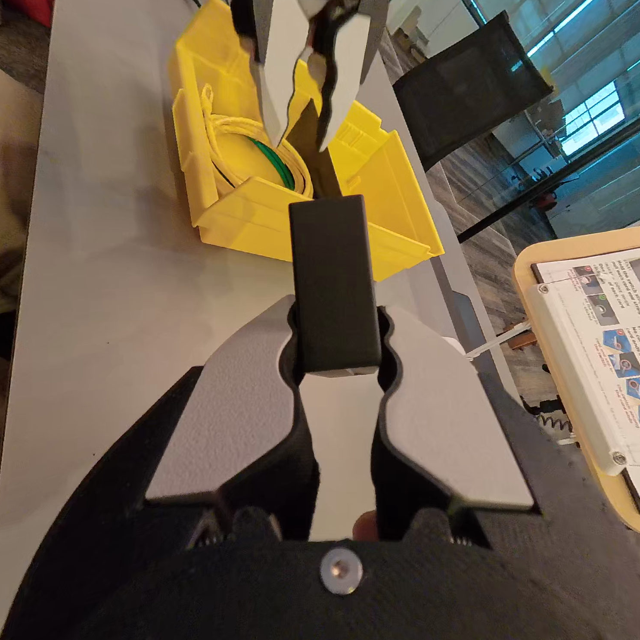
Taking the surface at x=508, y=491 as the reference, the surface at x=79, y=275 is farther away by 19 cm.
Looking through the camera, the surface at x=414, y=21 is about 445 cm away.
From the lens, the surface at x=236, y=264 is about 35 cm away.
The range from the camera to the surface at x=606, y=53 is 479 cm.
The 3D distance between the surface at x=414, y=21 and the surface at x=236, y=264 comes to 566 cm.
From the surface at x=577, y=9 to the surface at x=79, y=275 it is 703 cm.
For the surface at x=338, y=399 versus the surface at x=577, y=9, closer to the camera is the surface at x=338, y=399.
